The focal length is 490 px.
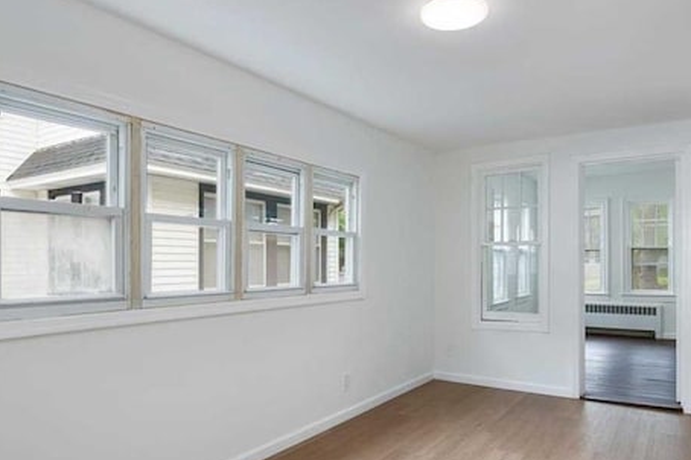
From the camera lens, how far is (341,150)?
13.9ft

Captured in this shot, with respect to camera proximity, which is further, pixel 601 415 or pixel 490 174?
pixel 490 174

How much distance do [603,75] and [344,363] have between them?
292 cm

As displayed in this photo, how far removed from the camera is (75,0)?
8.06 feet

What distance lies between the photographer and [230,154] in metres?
3.28

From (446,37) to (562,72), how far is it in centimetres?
99

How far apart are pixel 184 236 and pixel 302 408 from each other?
161 cm

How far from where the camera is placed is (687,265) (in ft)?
14.0

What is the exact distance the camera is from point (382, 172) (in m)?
4.81

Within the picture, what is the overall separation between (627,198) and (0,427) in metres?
8.81

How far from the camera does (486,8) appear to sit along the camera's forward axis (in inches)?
96.4

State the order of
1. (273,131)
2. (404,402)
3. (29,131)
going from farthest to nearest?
1. (404,402)
2. (273,131)
3. (29,131)

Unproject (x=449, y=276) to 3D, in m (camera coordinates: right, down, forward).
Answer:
(1.19, 0.53, 5.54)

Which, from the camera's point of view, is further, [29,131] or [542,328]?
[542,328]

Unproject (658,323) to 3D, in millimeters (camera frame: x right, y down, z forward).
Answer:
(5038, 1507, 7669)

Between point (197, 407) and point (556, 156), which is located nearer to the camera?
point (197, 407)

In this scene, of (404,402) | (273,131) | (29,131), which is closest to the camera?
(29,131)

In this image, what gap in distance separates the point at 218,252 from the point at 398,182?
2.38 meters

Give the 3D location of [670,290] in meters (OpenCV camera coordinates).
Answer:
(5.38, 1.00, 7.91)

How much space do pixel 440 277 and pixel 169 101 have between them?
3670 mm

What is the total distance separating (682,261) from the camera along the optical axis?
4297 mm

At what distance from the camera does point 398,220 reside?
16.5 feet

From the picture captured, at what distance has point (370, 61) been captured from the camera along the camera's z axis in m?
3.15
